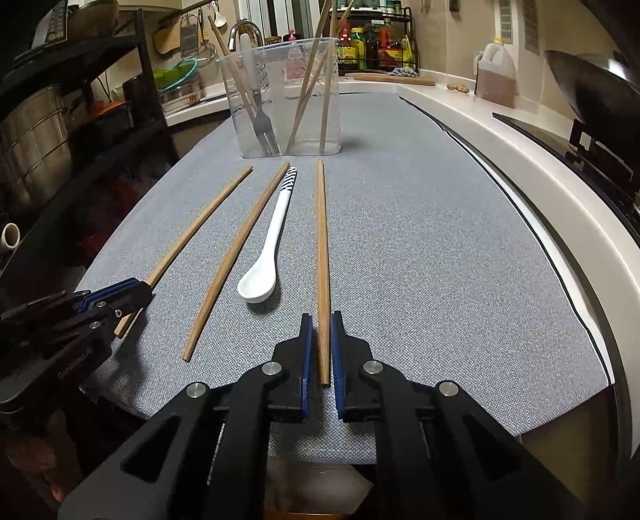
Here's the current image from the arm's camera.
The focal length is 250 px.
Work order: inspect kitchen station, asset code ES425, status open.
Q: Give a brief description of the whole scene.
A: A black gripper reaches over a grey surface in a kitchen, where wooden chopsticks and a white spoon are laid out. Behind them stands a clear container holding more utensils. Pots on a dark rack are to the left, and a wok sits on a stove to the right.
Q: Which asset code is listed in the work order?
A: ES425
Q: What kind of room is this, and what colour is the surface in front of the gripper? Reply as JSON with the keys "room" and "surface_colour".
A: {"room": "kitchen", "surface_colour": "grey"}
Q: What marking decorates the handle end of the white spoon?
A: The end of its handle has dark stripes on a white background.
Q: The point at (283, 257) and the point at (499, 418): which of them is farther from the lens?
A: point at (283, 257)
